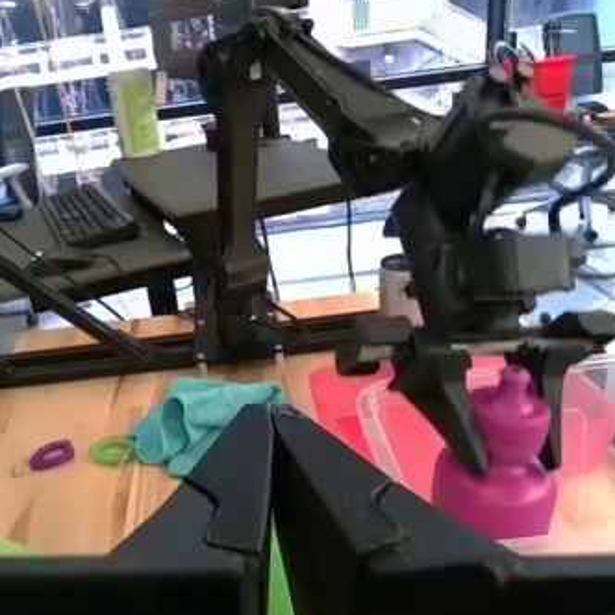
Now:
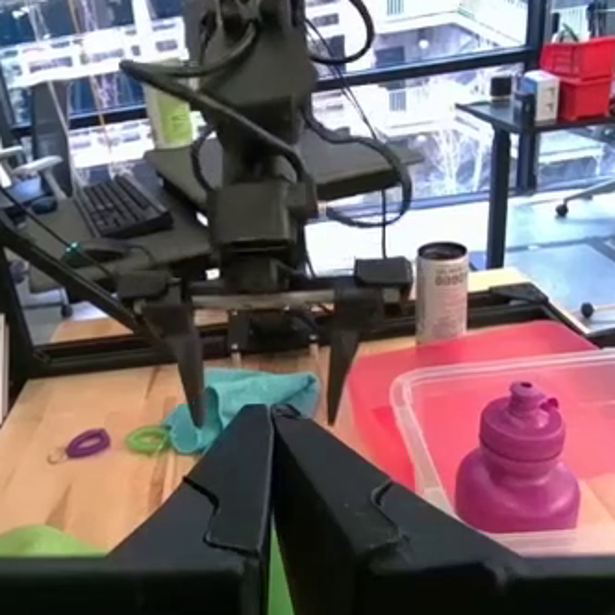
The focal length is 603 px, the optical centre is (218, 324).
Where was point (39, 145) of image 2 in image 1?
[5, 152]
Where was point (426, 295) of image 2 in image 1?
[390, 305]
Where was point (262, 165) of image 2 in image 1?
moved
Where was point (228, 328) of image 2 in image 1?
[194, 338]
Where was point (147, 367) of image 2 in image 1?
[112, 377]
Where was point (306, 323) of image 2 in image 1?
[273, 332]
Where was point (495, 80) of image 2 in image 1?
[457, 95]
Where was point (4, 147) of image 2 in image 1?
out of view
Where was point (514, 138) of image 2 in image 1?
hidden
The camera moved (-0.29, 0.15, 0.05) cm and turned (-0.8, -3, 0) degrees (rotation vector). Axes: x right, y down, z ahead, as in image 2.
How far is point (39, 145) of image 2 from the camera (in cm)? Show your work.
In image 1: (5, 152)
Lens distortion: small
Corrected for the turn = (5, 152) rotated by (0.8, 3, 0) degrees = (39, 146)
Disparity in y = 146 - 145 = 1 px, too small to triangulate
Depth ≈ 336.6 cm
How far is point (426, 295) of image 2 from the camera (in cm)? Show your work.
In image 1: (390, 305)
Lens distortion: small
Corrected for the turn = (390, 305) rotated by (0.8, 3, 0) degrees = (425, 296)
Disparity in x = 425 - 426 = -1 px, too small to triangulate
Depth ≈ 68.8 cm
